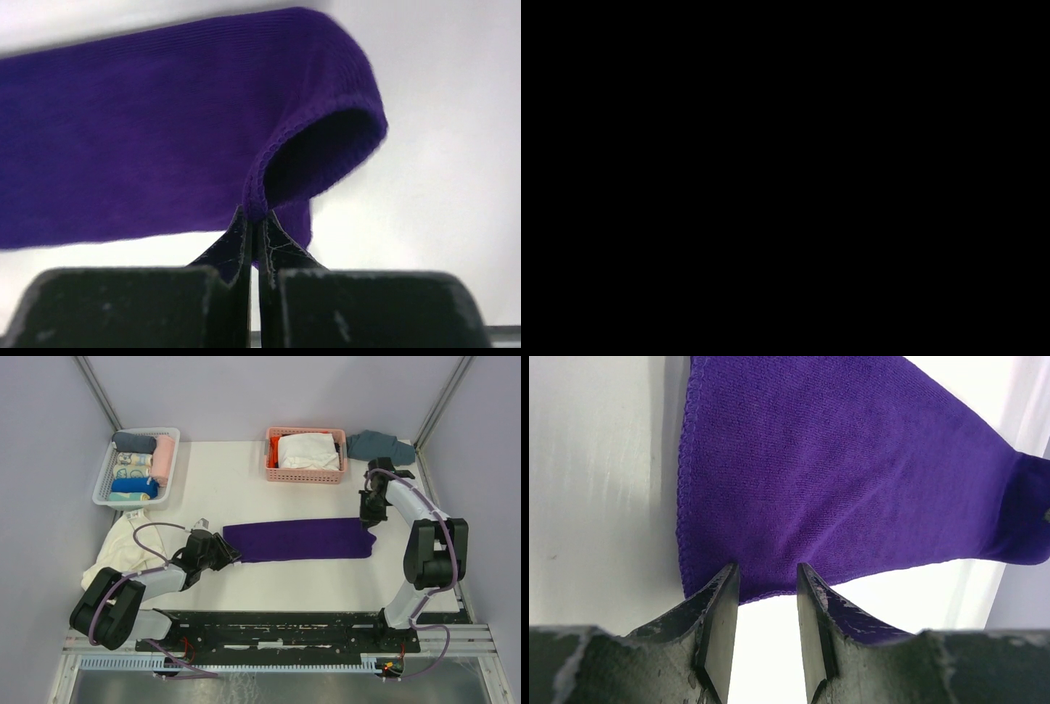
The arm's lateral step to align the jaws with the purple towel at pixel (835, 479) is 4.0 centimeters right.
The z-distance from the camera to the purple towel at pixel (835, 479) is 18.1 centimeters.
